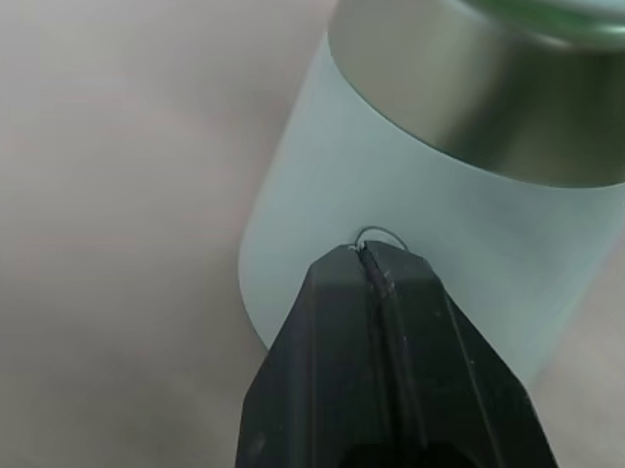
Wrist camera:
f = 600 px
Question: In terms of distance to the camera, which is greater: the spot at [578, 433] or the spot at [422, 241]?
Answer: spot at [578, 433]

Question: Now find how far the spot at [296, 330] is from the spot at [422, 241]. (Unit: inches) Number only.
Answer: 1.6

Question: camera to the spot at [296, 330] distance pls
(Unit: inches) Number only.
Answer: 2.8

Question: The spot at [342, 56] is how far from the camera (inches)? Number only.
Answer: 4.2

